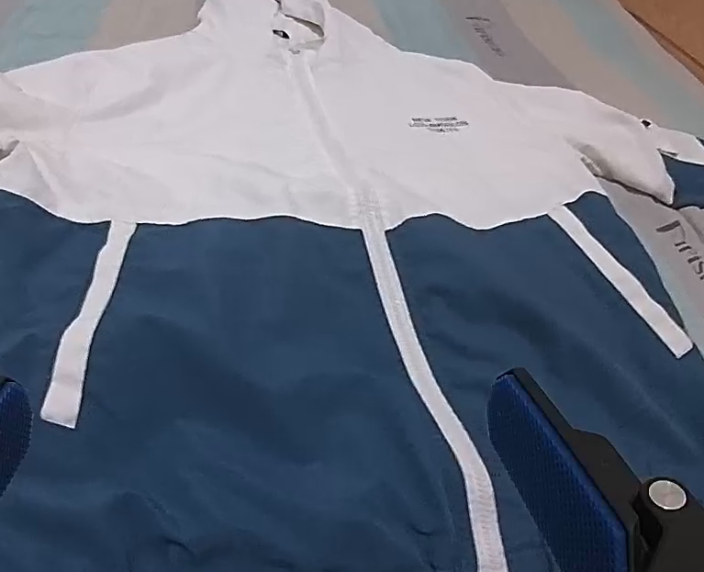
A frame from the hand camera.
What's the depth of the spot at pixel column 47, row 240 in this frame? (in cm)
roughly 33.5 cm

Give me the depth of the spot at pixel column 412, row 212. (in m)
roughly 0.424 m

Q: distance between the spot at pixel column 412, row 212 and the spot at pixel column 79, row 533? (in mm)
roughly 314 mm

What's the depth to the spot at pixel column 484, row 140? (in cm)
roughly 53.8 cm

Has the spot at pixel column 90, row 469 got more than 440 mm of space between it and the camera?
no

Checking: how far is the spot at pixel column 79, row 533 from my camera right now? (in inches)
roughly 8.4 in

